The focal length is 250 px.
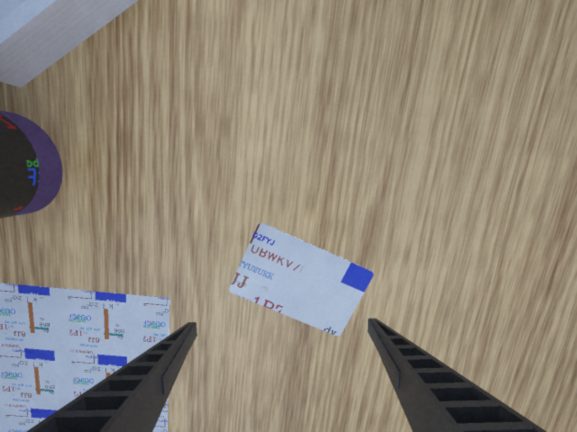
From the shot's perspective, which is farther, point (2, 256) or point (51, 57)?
point (2, 256)

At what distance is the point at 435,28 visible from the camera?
0.468ft

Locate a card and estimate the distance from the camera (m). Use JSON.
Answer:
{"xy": [299, 280], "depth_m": 0.170}

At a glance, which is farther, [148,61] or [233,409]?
[233,409]

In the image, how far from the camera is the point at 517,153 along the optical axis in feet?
0.513

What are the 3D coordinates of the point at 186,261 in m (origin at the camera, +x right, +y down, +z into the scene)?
(-0.069, 0.031, 0.167)

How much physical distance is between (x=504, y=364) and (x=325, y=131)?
21.5cm

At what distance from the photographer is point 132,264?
167 mm

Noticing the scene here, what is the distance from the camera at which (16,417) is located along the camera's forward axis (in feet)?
0.618

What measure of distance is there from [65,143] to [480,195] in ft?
0.863

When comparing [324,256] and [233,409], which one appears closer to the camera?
[324,256]

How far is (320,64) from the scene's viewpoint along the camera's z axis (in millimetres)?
145

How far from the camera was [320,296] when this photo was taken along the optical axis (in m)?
0.172

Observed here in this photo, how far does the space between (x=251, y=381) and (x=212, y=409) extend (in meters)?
0.039

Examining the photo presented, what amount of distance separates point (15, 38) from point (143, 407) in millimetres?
176

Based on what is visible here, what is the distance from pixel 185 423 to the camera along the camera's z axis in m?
0.191

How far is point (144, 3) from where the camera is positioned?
0.454ft

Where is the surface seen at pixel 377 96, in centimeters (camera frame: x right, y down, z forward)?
(5.3, -7.2, 14.9)
